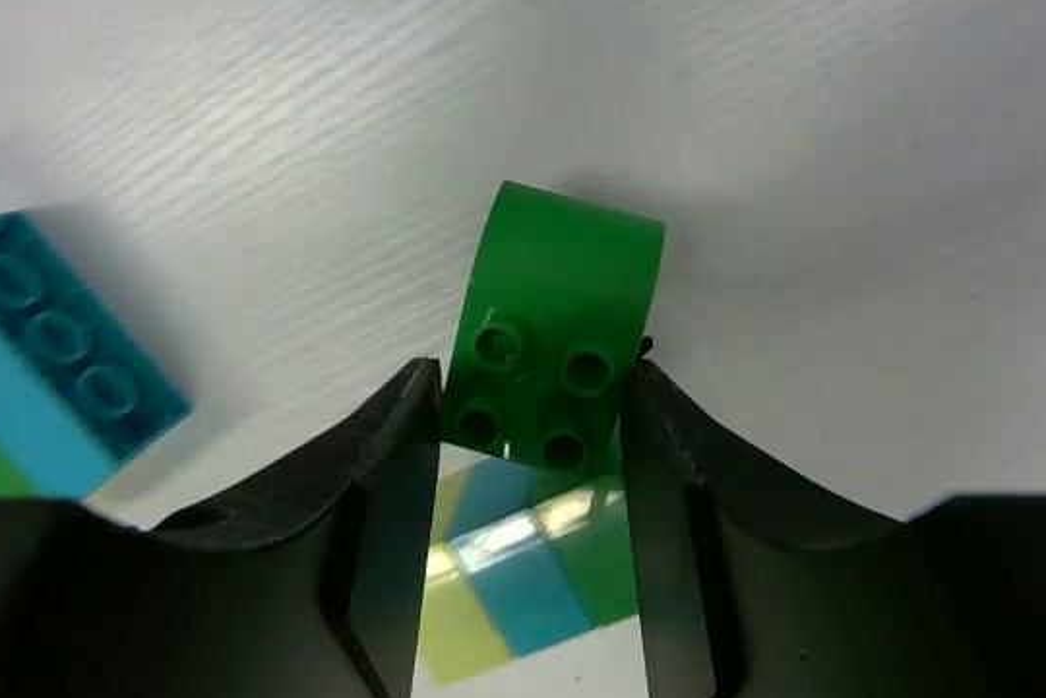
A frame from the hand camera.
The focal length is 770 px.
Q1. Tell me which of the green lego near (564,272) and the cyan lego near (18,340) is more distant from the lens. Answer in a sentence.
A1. Comparing the cyan lego near (18,340) and the green lego near (564,272), the more distant object is the cyan lego.

